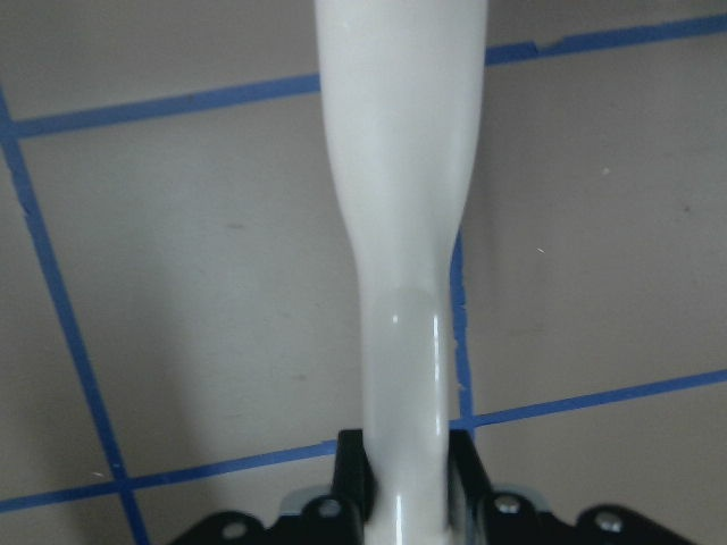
[request] point <332, 115> vs point <119, 116>, which is further away
a: point <332, 115>
b: point <119, 116>
[reply] b
[request] depth of point <122, 407>
a: 56.1cm
b: 33.9cm
[reply] b
[request] So is point <406, 293> further from the camera than 5.7cm, would you say?
a: No
b: Yes
[reply] b
